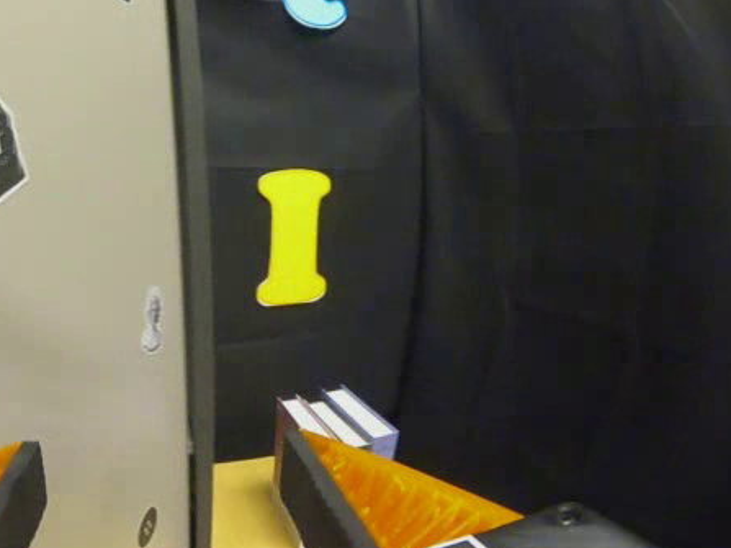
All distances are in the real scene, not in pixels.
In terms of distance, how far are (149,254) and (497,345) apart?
85.1cm

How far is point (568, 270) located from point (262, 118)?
64.6 centimetres

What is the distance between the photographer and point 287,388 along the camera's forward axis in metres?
1.084

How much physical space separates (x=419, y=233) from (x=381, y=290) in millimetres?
165

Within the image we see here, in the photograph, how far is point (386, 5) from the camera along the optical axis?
41.19 inches

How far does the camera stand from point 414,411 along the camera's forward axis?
122.1cm

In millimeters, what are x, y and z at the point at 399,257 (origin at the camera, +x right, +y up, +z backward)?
(77, 38, -1161)

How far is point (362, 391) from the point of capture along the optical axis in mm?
1189

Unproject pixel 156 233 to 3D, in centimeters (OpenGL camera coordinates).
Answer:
(-13.2, 2.9, -31.2)

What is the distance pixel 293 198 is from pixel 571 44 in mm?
624

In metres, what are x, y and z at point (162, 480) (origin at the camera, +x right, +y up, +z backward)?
(-0.135, -0.182, -0.349)

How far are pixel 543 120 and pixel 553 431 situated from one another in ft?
1.996

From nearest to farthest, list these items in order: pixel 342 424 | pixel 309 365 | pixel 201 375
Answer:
pixel 201 375 < pixel 342 424 < pixel 309 365

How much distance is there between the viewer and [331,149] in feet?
3.359

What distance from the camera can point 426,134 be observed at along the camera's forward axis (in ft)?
3.740

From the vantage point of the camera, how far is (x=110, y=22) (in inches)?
9.25

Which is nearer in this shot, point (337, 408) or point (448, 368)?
point (337, 408)

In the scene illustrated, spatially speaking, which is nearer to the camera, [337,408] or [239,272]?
[337,408]

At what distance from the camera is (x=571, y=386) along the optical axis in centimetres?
87.0

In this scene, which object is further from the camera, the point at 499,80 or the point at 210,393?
the point at 499,80

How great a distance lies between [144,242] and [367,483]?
23.2 cm

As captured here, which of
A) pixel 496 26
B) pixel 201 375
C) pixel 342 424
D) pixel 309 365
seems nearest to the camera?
pixel 201 375

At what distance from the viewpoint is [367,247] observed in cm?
111.2
